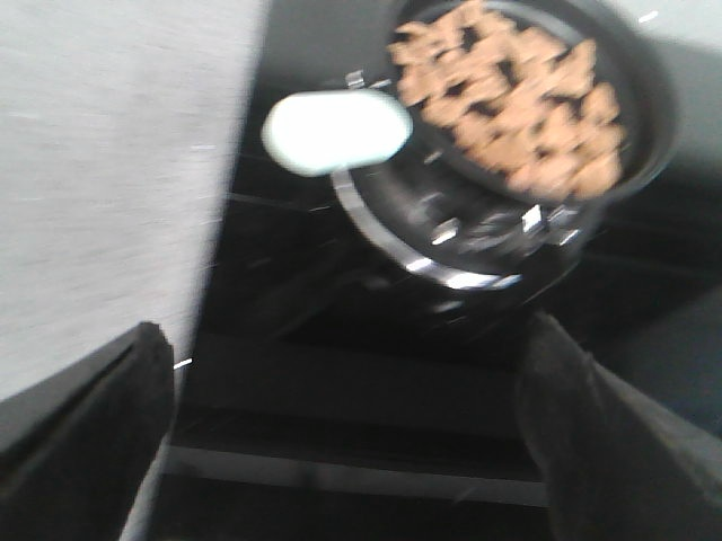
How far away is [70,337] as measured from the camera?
0.872ft

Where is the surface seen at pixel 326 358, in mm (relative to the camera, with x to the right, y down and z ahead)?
(-18, 58, 285)

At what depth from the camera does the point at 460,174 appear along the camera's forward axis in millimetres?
256

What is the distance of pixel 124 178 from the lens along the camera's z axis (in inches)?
12.24

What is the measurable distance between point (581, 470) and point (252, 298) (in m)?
0.227

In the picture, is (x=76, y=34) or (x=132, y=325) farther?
(x=76, y=34)

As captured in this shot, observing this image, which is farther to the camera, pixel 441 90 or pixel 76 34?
pixel 76 34

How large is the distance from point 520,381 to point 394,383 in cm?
18.8

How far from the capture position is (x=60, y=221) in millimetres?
291

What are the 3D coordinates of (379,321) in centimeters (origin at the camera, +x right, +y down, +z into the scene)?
(1.0, 4.2, 30.1)

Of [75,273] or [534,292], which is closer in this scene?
[75,273]

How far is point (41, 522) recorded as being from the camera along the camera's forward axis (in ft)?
0.208

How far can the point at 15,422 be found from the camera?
0.067 metres

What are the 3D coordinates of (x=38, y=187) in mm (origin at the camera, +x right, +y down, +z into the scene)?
(-172, -31, 298)

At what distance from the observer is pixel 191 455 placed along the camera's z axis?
250mm

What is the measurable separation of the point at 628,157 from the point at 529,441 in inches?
9.60

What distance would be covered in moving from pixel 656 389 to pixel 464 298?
121 millimetres

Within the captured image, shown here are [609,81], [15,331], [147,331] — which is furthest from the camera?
[609,81]

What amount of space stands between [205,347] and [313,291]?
0.062 metres

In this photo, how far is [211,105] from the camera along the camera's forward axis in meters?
0.348

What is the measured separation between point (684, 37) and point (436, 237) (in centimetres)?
36.3

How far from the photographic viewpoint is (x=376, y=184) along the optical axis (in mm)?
326

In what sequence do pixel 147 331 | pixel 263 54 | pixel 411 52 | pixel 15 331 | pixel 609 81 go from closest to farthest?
pixel 147 331 → pixel 15 331 → pixel 411 52 → pixel 609 81 → pixel 263 54
